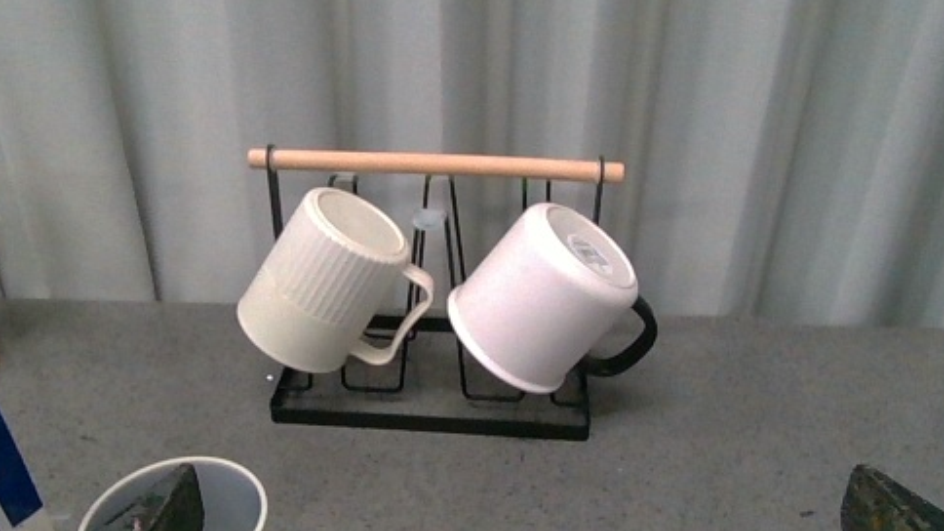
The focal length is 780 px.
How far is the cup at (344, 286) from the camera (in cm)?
50.2
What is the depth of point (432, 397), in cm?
57.2
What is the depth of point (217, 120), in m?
0.617
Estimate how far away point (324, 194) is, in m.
0.488
